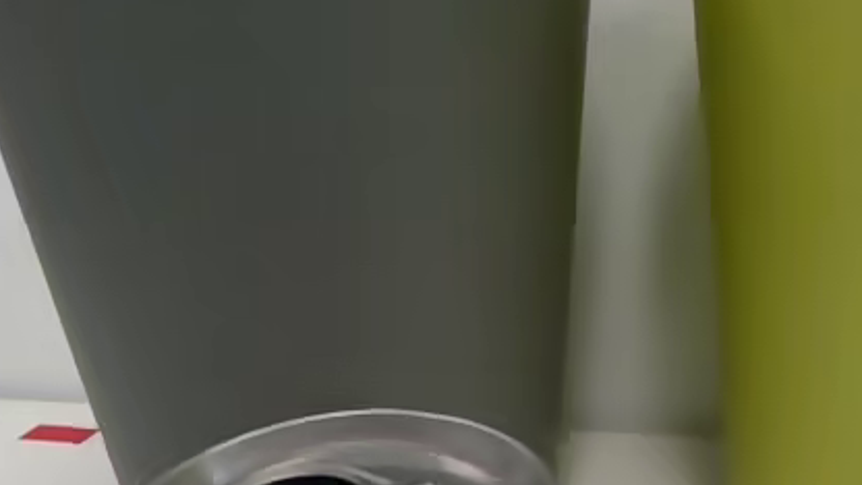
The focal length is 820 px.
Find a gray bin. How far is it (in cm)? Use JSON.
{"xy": [228, 133], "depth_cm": 19.1}
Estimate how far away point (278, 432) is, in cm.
11.7
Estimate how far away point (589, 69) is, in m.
0.34
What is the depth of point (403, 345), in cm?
22.3
